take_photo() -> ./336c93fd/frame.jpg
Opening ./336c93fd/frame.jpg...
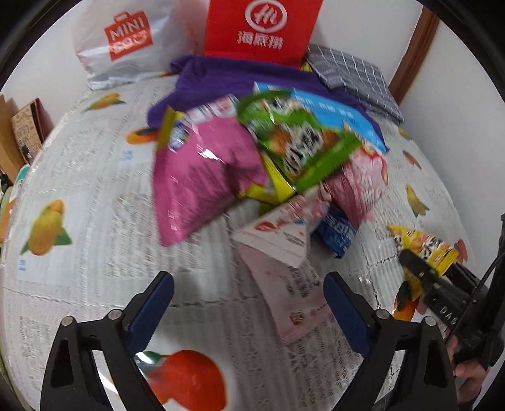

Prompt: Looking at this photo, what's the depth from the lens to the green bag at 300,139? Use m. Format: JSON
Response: {"estimate_m": 0.113}

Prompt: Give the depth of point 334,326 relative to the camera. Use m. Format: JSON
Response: {"estimate_m": 0.125}

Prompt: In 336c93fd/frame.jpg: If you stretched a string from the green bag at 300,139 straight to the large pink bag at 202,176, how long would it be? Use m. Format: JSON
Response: {"estimate_m": 0.066}

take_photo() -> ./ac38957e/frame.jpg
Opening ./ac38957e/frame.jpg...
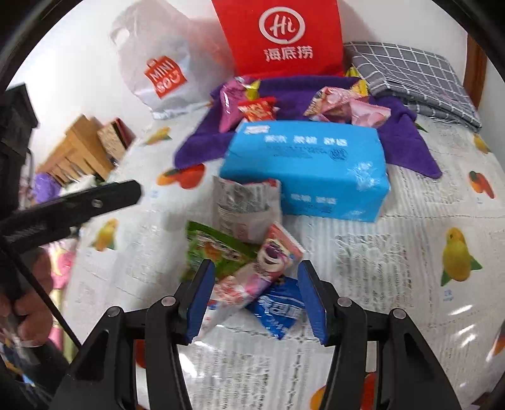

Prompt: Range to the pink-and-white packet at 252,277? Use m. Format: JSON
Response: {"estimate_m": 0.137}

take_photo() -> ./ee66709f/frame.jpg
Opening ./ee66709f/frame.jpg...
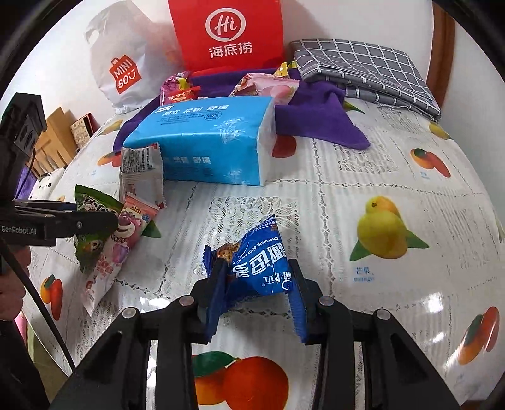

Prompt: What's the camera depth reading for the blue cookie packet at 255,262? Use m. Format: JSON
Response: {"estimate_m": 0.107}

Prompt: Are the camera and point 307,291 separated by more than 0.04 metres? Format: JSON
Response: {"estimate": true}

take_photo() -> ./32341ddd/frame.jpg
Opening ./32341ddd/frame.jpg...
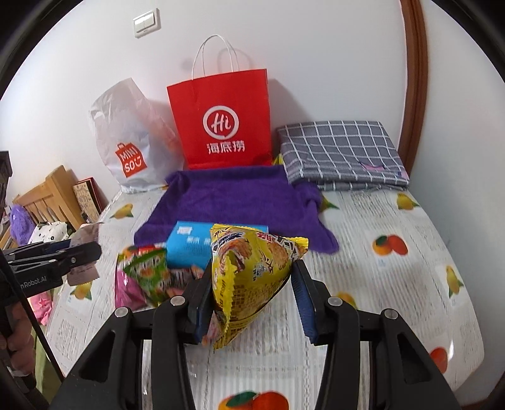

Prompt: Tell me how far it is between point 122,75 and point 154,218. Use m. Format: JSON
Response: {"estimate_m": 0.500}

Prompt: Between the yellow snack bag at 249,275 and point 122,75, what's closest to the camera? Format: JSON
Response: {"estimate": "yellow snack bag at 249,275"}

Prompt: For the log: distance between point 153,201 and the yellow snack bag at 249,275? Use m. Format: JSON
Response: {"estimate_m": 0.479}

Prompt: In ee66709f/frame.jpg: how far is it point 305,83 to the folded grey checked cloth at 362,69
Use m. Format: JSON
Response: {"estimate_m": 0.146}

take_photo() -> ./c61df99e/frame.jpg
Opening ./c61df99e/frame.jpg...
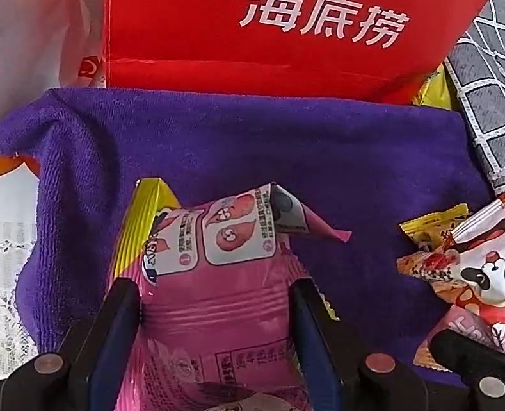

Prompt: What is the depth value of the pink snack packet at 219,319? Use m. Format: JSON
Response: {"estimate_m": 0.100}

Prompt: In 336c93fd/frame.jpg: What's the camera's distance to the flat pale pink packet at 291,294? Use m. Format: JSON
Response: {"estimate_m": 0.118}

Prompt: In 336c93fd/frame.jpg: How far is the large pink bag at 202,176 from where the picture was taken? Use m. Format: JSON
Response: {"estimate_m": 0.117}

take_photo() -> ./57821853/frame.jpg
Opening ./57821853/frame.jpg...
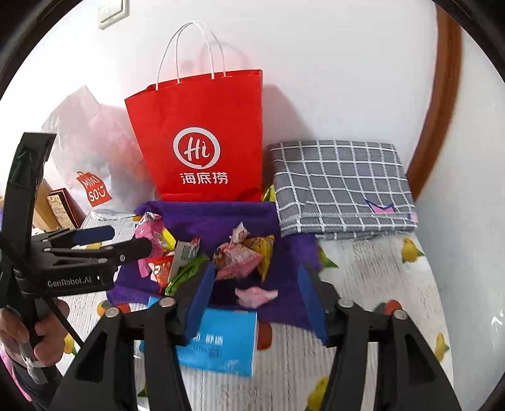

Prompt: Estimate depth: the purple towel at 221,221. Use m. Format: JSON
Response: {"estimate_m": 0.393}

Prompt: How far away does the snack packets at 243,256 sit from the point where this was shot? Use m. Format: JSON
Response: {"estimate_m": 0.278}

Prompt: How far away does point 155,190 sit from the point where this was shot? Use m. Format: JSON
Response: {"estimate_m": 0.411}

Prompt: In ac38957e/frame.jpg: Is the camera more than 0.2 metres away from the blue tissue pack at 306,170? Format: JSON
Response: {"estimate": false}

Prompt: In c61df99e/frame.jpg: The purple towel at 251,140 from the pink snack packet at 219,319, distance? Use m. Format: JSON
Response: {"estimate_m": 0.147}

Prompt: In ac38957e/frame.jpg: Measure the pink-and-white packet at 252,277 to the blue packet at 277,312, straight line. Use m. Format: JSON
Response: {"estimate_m": 0.033}

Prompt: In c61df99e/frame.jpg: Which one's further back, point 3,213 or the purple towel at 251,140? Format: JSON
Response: {"estimate": "purple towel at 251,140"}

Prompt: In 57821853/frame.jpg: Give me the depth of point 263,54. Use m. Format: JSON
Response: {"estimate_m": 0.284}

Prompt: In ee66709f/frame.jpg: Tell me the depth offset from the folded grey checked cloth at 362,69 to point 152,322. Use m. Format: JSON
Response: {"estimate_m": -0.209}

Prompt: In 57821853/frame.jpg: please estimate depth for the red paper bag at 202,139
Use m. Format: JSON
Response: {"estimate_m": 0.293}

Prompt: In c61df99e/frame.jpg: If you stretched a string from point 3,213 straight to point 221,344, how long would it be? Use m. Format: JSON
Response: {"estimate_m": 0.147}

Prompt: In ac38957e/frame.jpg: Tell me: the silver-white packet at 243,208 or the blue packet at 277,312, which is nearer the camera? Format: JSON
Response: {"estimate": "blue packet"}

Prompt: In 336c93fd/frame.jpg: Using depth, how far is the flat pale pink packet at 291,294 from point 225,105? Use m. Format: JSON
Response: {"estimate_m": 0.133}

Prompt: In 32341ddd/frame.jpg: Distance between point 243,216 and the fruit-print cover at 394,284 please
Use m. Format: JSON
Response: {"estimate_m": 0.306}

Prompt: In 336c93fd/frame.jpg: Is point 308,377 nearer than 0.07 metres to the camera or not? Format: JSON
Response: {"estimate": false}

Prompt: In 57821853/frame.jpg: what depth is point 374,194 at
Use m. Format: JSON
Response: {"estimate_m": 0.379}

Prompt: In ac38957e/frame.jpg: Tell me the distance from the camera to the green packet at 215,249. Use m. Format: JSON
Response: {"estimate_m": 0.162}

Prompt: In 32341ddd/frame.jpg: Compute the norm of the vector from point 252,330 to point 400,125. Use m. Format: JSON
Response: {"estimate_m": 0.715}

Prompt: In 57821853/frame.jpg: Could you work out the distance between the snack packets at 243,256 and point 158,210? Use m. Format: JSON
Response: {"estimate_m": 0.237}

